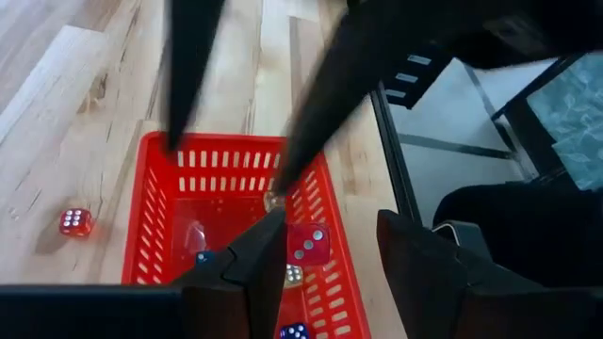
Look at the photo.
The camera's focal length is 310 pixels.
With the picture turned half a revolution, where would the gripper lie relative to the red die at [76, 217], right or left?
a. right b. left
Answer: b
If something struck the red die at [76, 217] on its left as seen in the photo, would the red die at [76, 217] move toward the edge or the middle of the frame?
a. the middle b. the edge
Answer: a
